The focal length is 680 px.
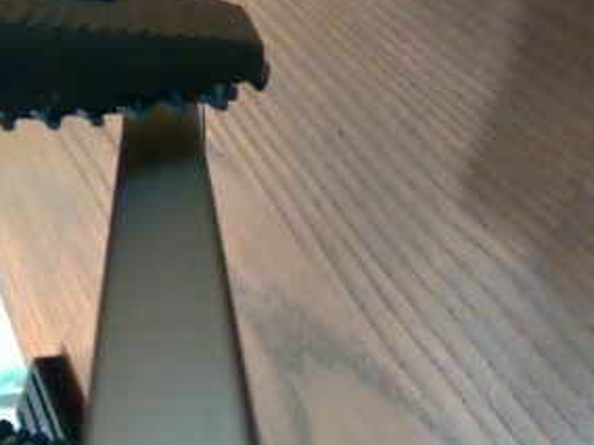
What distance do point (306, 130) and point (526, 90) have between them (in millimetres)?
84

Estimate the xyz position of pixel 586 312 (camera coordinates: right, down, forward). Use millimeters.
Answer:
(70, 23, 186)

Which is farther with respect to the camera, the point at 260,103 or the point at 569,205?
the point at 260,103

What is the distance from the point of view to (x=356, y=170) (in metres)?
0.242

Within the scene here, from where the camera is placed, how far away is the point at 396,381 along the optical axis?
0.228 metres

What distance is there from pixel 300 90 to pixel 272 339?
9.7 centimetres

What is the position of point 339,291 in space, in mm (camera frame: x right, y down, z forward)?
(14, 25, 247)

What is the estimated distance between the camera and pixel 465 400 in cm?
21.0

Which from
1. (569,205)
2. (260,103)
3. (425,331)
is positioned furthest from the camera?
(260,103)

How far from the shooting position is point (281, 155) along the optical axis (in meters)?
0.271

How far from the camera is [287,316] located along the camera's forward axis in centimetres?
26.7

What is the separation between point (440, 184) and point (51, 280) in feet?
1.018

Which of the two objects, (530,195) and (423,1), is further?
(423,1)

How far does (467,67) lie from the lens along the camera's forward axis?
21.2 cm

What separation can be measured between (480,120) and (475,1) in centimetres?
3.4

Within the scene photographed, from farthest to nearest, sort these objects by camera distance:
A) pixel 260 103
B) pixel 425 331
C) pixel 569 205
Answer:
1. pixel 260 103
2. pixel 425 331
3. pixel 569 205

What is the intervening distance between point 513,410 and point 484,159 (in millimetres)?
70

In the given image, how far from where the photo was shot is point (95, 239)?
0.393 meters

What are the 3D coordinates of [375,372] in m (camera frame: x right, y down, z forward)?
(0.025, 0.051, 0.235)

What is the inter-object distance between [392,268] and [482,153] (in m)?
0.046

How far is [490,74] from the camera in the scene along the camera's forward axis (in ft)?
0.678

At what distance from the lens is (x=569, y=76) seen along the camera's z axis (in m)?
0.191
